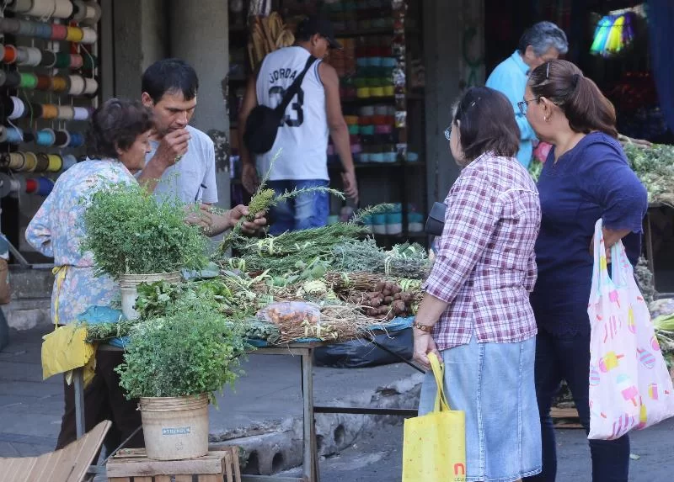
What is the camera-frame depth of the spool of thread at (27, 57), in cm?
1573.8
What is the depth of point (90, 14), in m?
16.518
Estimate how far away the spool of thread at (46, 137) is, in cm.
1603.4
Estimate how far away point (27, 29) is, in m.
15.644
